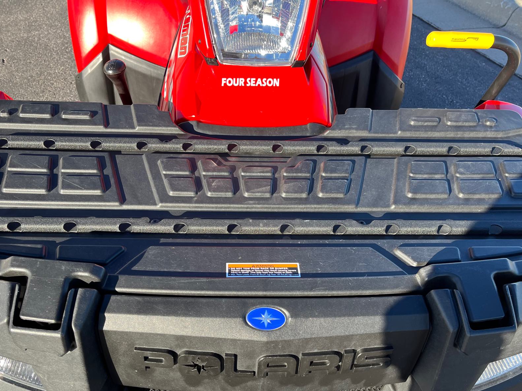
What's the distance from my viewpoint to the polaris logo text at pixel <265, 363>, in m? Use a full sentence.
As far as I can tell, the polaris logo text at pixel <265, 363> is 1.02 m from the camera.

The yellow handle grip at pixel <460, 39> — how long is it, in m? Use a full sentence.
The overall length of the yellow handle grip at pixel <460, 39> works out to 0.13 m.

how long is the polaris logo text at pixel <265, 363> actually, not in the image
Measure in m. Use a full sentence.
From one end to the other, the polaris logo text at pixel <265, 363> is roughly 0.36 m.

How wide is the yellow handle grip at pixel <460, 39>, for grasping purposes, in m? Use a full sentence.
The width of the yellow handle grip at pixel <460, 39> is 0.03 m.

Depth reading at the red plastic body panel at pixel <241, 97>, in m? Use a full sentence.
Measured from the camera, the red plastic body panel at pixel <241, 97> is 1.26 m away.

